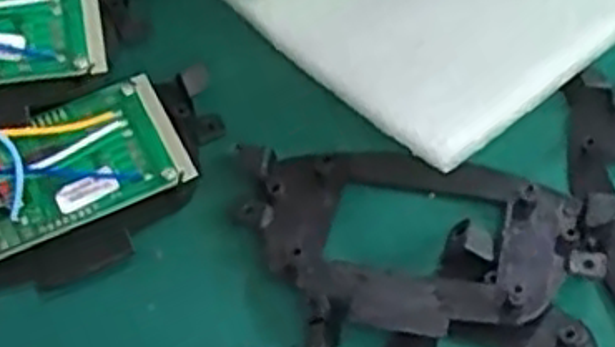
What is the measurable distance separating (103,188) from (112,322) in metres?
0.05

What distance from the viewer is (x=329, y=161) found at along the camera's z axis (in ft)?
1.10

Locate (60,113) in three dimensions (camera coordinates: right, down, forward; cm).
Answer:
(-8.5, -2.1, 34.4)

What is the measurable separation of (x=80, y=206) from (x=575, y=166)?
0.17 meters

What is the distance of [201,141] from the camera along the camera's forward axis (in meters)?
0.35

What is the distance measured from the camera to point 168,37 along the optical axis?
14.16 inches

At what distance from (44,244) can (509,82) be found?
6.33 inches

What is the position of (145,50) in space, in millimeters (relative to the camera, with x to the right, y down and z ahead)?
(-58, -44, 358)

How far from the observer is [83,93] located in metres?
0.35

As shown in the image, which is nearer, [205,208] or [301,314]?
[301,314]

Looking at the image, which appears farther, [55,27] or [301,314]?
[55,27]

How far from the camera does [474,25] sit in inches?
13.48

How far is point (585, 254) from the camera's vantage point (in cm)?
30.2

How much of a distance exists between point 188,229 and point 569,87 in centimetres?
13.8

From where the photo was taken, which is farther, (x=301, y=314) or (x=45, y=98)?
(x=45, y=98)

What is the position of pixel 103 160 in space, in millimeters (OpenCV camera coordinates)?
(-69, -4, 338)

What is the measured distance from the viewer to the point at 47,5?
0.36m

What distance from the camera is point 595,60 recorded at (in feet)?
1.10

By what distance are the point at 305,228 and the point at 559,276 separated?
3.20 inches

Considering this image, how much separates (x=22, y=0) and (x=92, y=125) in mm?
56

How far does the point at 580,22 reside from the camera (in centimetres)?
33.3
